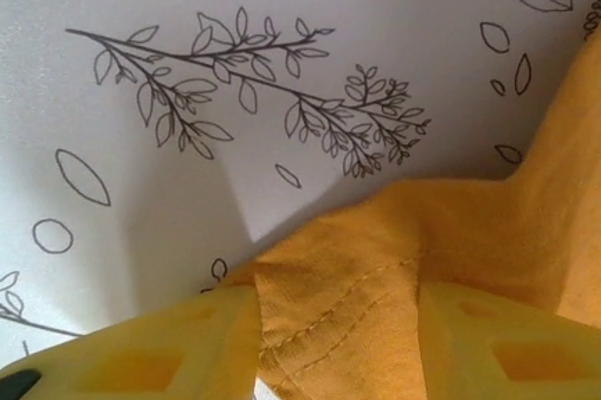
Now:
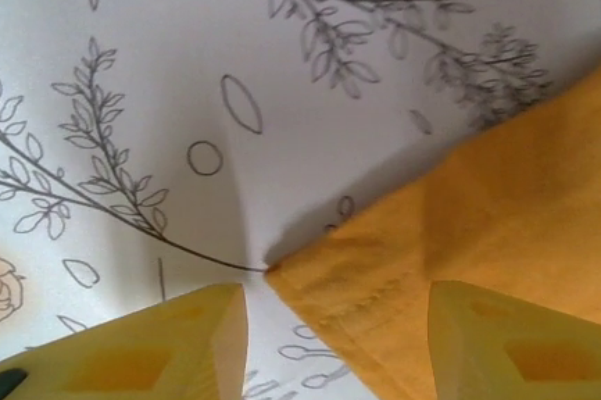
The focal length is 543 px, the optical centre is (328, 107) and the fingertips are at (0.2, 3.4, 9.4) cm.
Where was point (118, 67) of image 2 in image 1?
out of view
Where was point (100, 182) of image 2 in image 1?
out of view
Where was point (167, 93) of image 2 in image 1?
out of view
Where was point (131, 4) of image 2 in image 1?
out of view
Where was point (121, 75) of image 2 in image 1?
out of view
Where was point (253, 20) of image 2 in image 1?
[78, 89]
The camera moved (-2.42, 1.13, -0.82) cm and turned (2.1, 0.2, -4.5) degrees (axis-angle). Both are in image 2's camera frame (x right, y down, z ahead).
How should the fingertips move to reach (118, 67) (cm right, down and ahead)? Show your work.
In image 1: out of view, so can't triangulate
Depth by eye ≈ 8.5 cm
Right of the camera = (x - centre x) · depth / focal length = (118 - 328) · 8.5 / 543 = -3.3 cm
Down from the camera = (y - centre y) · depth / focal length = (67 - 107) · 8.5 / 543 = -0.6 cm
Offset = (right, down, depth) - fingertips = (-3.3, -0.6, 8.5) - (0.2, 3.4, 9.4) = (-3.5, -4.0, -0.9) cm
Between the fingers? no
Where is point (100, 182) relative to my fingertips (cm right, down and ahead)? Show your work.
In image 1: out of view, so can't triangulate
Depth by eye ≈ 9.0 cm
Right of the camera = (x - centre x) · depth / focal length = (100 - 328) · 9.0 / 543 = -3.8 cm
Down from the camera = (y - centre y) · depth / focal length = (182 - 107) · 9.0 / 543 = 1.2 cm
Offset = (right, down, depth) - fingertips = (-3.8, 1.2, 9.0) - (0.2, 3.4, 9.4) = (-4.0, -2.2, -0.4) cm
Between the fingers? no
